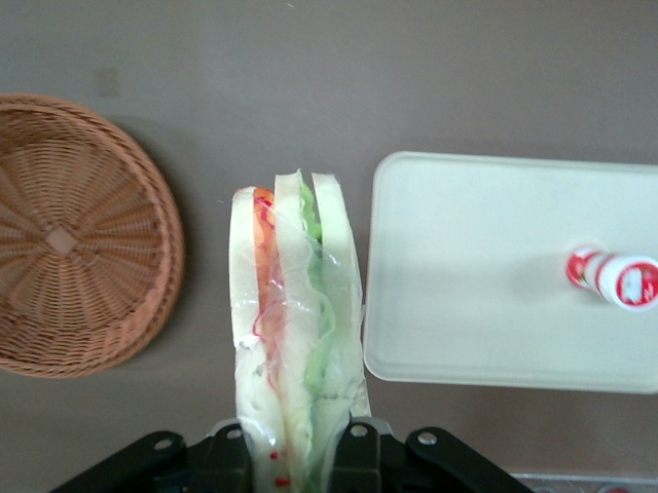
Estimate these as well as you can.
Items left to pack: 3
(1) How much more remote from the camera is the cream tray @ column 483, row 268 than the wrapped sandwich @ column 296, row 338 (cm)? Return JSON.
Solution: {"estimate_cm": 33.3}
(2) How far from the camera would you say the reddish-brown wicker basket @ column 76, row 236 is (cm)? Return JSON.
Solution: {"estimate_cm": 44.3}
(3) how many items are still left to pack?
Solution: 3 items
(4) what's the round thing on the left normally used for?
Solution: Holding bread, fruit or other items
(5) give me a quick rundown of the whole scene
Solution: A grey surface has a round brown wicker basket on the left and a pale rectangular tray on the right with a small white and red bottle lying on it. In the middle, a sandwich in clear wrap sits between the black gripper fingers at the bottom edge.
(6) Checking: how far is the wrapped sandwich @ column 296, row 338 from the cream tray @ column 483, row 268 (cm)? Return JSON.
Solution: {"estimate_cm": 38.1}
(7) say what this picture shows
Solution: A gripper is at a wrapped sandwich, with a wicker basket on the left and a pale tray holding a small red and white bottle on the right.
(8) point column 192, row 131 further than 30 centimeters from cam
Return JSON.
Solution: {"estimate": true}
